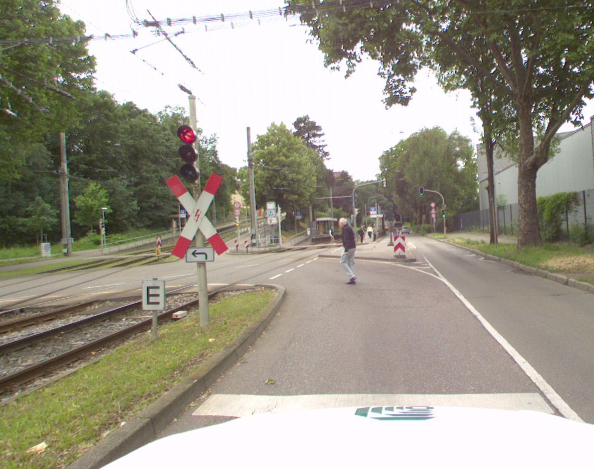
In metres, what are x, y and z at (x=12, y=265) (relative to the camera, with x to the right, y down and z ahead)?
(-19.88, 2.18, 39.84)

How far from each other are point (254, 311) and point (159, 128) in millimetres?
73557

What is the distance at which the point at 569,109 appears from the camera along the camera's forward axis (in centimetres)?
1485

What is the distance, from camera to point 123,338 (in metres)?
8.63

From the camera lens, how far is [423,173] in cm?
6662

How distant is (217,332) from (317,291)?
4.92 m

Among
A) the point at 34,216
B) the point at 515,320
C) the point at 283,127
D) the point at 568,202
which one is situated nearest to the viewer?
the point at 515,320

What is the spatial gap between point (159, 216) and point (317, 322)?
72769 mm

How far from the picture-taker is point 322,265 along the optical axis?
789 inches

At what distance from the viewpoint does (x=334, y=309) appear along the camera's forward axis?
9020mm

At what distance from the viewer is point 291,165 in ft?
194

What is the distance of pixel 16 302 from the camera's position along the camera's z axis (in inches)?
592

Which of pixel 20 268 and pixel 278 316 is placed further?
pixel 20 268

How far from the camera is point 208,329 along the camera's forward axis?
24.5 feet

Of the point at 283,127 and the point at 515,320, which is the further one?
the point at 283,127

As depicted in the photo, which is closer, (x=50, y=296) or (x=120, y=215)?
(x=50, y=296)

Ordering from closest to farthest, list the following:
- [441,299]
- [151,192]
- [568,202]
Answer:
[441,299]
[568,202]
[151,192]

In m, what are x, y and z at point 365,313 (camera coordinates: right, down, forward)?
(1.26, 1.36, 8.42)

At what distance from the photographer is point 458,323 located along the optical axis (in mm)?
7271

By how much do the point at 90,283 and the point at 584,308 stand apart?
1693cm

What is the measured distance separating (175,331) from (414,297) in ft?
16.1

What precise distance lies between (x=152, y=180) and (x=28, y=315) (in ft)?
200

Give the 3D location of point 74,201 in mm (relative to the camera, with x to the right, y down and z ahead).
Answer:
(-23274, -3688, 58459)
